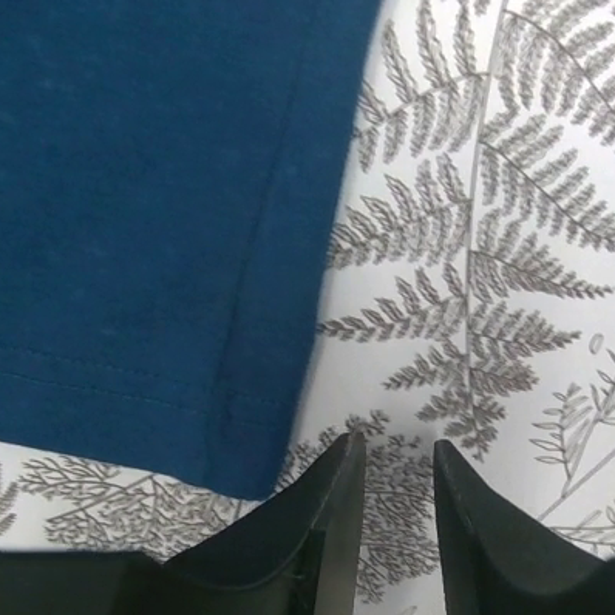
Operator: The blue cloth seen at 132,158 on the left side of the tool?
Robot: yes
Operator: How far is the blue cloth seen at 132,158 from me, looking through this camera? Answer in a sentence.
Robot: The depth is 12cm.
